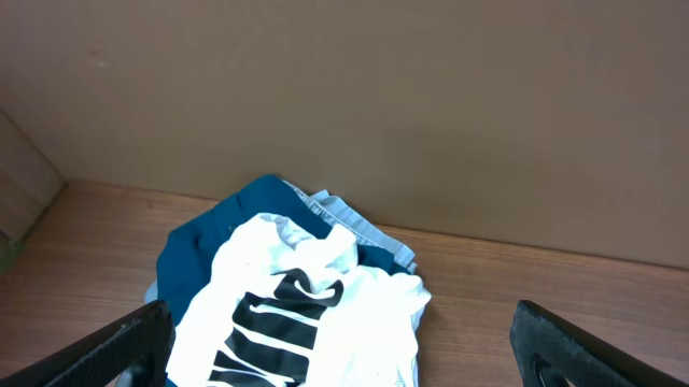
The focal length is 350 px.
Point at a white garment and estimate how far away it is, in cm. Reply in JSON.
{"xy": [312, 326], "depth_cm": 33.2}
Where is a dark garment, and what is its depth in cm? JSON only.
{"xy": [266, 197], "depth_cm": 42.0}
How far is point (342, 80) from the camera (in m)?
0.330
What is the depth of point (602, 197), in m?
0.426
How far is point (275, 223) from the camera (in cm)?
33.5
